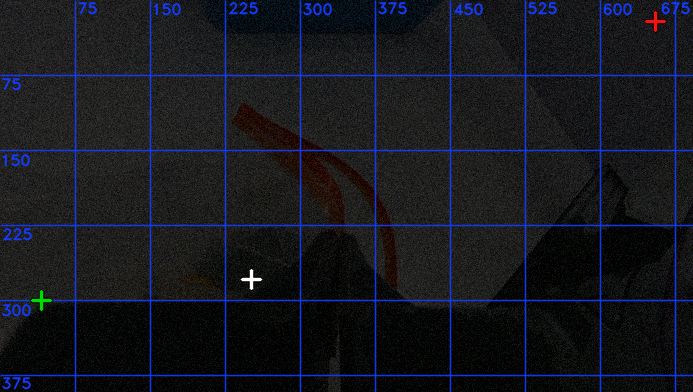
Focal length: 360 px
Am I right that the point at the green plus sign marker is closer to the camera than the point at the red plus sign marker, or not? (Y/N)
Y
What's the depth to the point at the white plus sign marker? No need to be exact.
31 centimeters
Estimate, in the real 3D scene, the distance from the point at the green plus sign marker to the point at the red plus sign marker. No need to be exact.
86 centimeters
